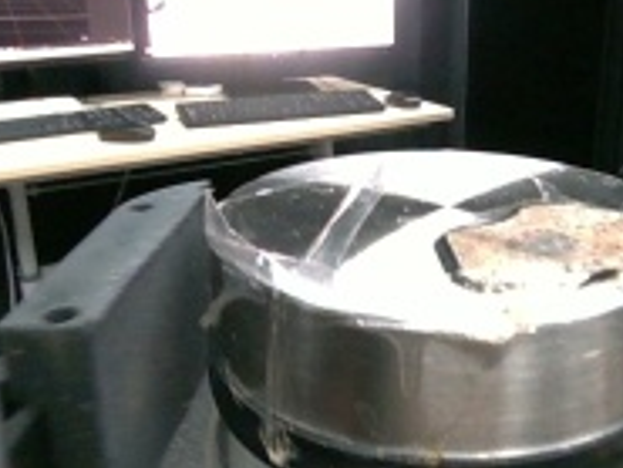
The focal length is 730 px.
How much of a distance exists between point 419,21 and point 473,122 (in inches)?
12.49

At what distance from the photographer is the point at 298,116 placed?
55.62 inches

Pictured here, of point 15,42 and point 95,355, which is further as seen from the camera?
point 15,42

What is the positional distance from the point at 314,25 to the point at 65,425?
1.725 meters

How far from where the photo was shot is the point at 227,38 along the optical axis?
5.490 ft

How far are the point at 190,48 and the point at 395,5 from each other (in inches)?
20.18

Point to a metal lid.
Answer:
(452,291)

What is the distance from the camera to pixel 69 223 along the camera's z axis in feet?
5.703

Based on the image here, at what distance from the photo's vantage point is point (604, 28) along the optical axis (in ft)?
4.295

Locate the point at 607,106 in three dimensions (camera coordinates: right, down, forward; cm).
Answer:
(56.3, -24.2, 132.5)

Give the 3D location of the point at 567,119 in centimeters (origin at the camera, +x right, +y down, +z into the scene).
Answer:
(54.3, -24.2, 149.0)

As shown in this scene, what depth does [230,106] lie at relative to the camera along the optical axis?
1.484 meters

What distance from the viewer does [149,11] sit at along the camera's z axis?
1.607m

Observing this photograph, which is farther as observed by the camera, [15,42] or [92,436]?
[15,42]

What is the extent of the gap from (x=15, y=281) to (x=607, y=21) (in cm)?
140.1

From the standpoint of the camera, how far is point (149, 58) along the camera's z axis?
163.4 centimetres

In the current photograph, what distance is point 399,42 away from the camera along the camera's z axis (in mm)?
1883
